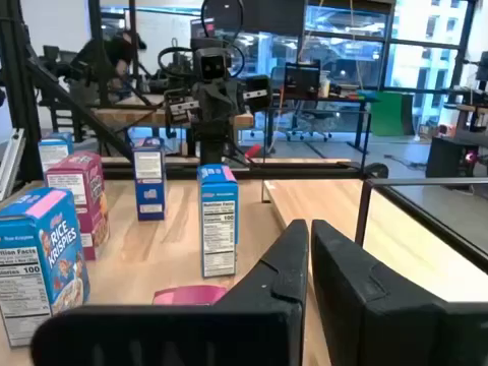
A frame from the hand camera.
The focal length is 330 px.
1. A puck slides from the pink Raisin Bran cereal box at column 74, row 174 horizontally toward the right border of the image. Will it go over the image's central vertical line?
yes
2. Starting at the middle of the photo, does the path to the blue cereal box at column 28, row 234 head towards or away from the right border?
away from
